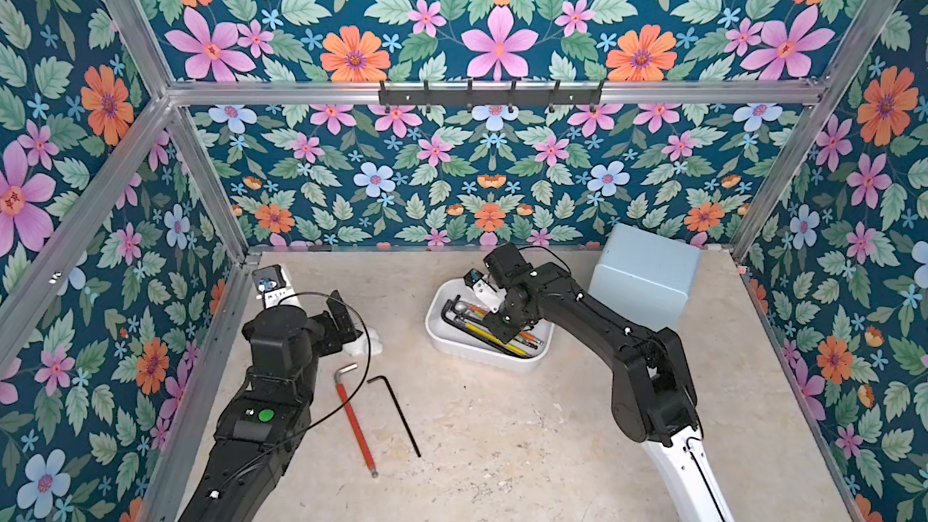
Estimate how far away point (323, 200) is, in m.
1.158
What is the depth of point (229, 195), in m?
1.154
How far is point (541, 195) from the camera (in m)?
1.157
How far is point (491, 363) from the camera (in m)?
1.002
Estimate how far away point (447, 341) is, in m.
0.981
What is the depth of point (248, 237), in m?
1.242
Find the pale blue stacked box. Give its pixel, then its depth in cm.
(651, 277), 95.7 cm
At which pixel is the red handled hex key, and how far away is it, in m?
(340, 388), 1.000 m
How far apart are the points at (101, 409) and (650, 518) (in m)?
0.895
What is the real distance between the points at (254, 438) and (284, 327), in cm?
11.8
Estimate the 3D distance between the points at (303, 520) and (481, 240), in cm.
70.9
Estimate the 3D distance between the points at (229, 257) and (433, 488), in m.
0.751
